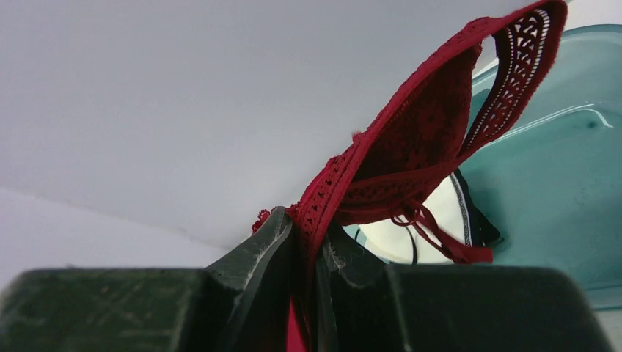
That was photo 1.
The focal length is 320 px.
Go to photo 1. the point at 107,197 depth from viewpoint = 29.1 in
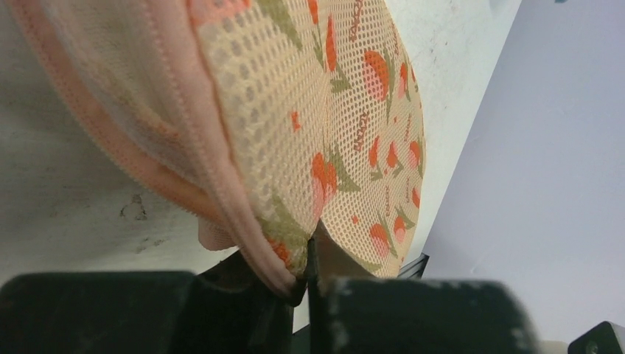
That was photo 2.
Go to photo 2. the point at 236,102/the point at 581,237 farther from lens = the point at 581,237
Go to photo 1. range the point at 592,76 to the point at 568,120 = 2.2 in
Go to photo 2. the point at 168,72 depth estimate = 2.4 in
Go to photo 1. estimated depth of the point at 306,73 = 19.7 in
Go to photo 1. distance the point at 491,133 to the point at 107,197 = 32.1 in
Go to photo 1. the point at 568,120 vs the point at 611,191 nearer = the point at 611,191
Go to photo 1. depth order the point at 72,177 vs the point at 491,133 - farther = the point at 72,177
